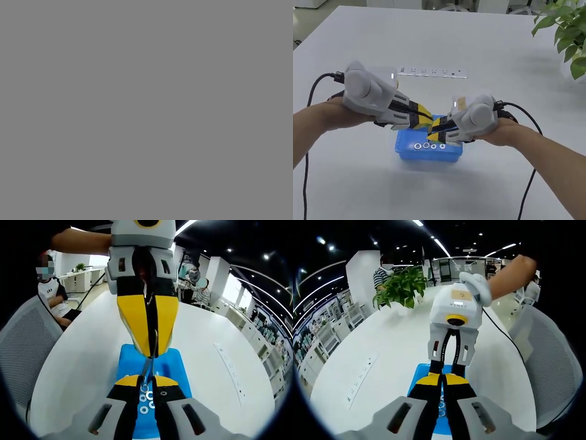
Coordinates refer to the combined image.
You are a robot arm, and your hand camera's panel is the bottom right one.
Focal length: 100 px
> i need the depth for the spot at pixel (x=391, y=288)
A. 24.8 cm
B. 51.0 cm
B.
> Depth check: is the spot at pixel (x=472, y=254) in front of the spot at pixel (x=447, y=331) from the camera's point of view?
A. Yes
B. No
B.
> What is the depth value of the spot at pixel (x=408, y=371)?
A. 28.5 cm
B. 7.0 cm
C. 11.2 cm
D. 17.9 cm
A.
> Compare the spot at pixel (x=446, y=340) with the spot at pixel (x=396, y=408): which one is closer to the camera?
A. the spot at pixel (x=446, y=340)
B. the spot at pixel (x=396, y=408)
B.
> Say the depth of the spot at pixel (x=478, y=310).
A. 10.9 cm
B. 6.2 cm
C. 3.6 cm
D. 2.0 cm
A.
